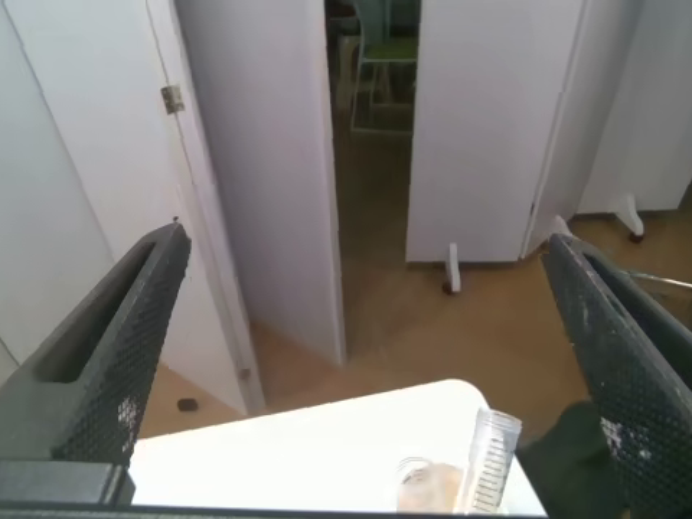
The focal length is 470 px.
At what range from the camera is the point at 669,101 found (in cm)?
162.0

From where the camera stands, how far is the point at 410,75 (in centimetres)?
259.8

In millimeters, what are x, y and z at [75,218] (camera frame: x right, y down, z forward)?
(-665, -101, 1121)

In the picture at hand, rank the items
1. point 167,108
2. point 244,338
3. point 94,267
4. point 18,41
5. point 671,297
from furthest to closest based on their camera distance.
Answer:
point 671,297 → point 94,267 → point 244,338 → point 18,41 → point 167,108

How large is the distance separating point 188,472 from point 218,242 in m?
0.584

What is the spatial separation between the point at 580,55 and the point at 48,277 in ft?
4.942

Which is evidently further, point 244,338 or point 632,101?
point 632,101

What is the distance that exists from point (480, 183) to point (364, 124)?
1288mm

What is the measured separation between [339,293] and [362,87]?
1803 millimetres

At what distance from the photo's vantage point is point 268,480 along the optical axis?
0.424 meters

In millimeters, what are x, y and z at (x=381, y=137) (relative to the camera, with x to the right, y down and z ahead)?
(186, -644, 2497)

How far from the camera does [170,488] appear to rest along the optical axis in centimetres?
42.0

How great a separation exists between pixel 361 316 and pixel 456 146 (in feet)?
2.001

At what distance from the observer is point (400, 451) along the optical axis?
17.54 inches

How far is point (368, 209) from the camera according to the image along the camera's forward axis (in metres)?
2.019

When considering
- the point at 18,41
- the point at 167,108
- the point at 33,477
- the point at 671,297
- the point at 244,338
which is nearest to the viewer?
the point at 33,477

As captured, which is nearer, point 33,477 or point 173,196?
point 33,477

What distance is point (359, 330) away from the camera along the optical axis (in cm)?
150.3

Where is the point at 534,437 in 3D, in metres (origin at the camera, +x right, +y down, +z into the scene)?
(0.486, 0.460, 1.218)

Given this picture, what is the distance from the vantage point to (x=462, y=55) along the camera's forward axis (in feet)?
4.034

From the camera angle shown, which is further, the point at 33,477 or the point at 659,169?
the point at 659,169

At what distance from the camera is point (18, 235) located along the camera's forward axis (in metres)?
1.121

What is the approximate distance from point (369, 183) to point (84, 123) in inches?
55.32
